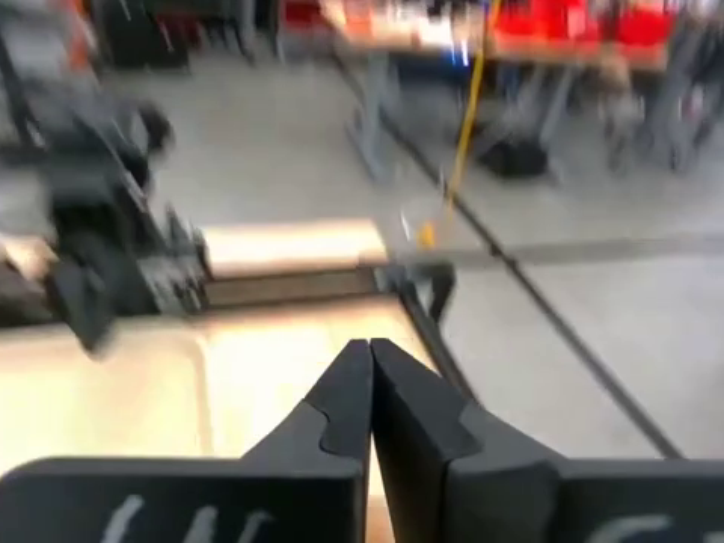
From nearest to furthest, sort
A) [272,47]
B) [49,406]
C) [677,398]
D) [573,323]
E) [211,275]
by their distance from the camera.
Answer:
[49,406], [211,275], [677,398], [573,323], [272,47]

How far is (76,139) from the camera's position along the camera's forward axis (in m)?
0.337

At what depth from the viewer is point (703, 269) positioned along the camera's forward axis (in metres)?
2.297

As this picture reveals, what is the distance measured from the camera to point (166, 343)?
1.703 feet

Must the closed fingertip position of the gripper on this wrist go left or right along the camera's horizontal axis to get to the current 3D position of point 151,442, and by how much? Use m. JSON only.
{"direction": "left", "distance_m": 0.201}

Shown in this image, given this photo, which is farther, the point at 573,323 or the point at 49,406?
the point at 573,323

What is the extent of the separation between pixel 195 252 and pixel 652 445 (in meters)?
1.610

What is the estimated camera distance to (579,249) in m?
2.247

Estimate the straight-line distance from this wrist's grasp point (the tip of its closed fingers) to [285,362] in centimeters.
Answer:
45.0

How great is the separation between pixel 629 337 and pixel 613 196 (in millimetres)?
1047

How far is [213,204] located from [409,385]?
2.120 meters

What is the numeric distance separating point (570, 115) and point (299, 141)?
1.910 metres

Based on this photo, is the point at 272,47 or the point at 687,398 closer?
the point at 687,398

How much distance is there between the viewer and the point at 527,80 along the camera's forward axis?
2.745 meters

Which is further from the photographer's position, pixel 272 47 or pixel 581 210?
pixel 272 47

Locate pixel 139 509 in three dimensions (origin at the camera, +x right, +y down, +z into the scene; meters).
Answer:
(-0.016, 0.017, 0.034)

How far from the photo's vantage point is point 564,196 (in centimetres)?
256.2

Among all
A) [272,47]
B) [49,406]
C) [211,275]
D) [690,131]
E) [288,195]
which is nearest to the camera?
[49,406]

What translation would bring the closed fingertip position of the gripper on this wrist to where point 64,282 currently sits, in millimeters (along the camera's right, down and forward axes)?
(-201, -11, 200)

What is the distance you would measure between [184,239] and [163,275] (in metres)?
0.035

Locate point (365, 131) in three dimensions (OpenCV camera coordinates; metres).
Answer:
(0.012, -0.734, 2.577)

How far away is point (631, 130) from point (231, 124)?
2.319m

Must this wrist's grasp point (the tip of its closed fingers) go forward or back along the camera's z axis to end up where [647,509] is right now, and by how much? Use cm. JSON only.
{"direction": "back", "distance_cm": 7.2}

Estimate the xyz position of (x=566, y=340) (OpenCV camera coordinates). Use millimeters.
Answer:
(725, 245, 1806)

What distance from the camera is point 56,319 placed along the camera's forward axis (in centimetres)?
50.4

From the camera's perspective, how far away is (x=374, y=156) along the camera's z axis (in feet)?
8.228

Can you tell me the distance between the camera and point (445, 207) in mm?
2335
